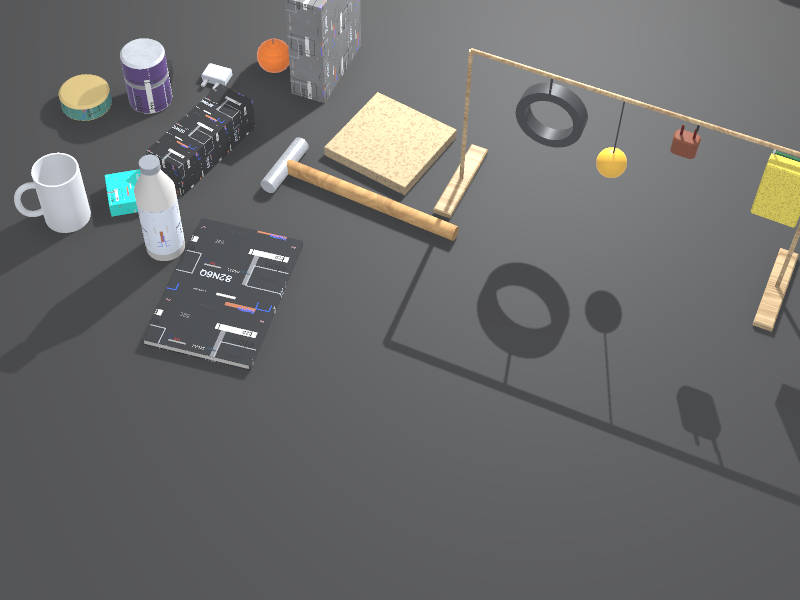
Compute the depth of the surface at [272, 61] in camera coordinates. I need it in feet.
approximately 7.4 feet

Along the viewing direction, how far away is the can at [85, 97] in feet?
approximately 7.2 feet

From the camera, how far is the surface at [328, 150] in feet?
approximately 7.1 feet

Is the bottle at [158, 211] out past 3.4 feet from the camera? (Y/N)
Y

